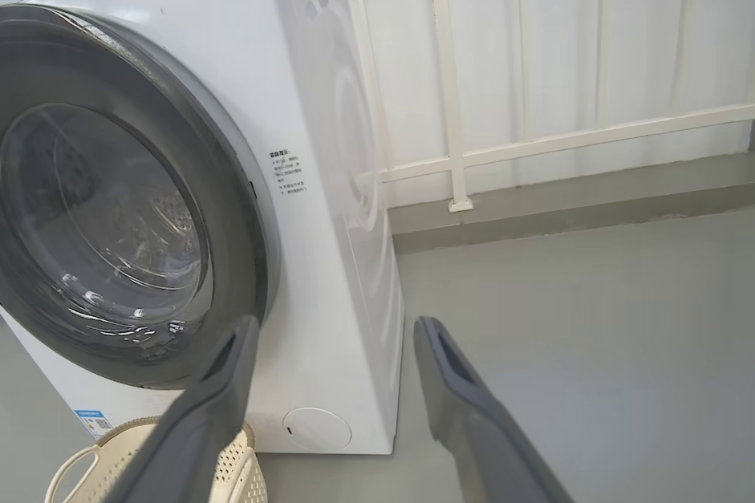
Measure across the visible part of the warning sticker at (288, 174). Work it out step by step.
Real size ≈ 4.6 cm
Edges: (282, 149), (293, 193)
Size in pixels = √((293 − 282)² + (193 − 149)²) = 45 px
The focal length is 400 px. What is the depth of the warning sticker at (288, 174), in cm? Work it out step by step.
Depth = focal length × real size ÷ size in pixels = 400 × 4.6 ÷ 45 = 40.9 cm
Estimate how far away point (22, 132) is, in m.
0.46
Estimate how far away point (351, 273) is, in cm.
47.2
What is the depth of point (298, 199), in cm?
41.6
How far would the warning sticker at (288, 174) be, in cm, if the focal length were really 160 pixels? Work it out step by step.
Depth = focal length × real size ÷ size in pixels = 160 × 4.6 ÷ 45 = 16.4 cm
